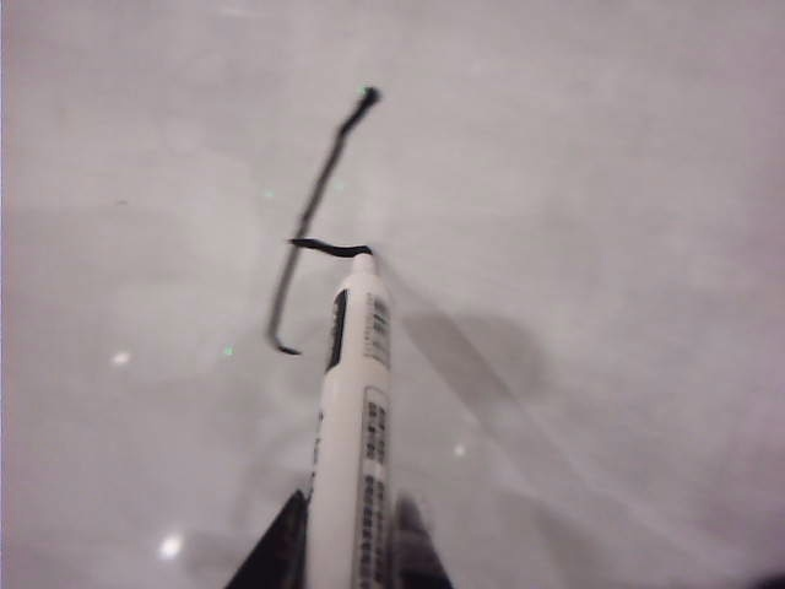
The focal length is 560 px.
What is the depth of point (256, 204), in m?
0.168
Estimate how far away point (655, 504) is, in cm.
17.1
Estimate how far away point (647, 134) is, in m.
0.137
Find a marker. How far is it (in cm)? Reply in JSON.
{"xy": [347, 512], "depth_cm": 9.0}
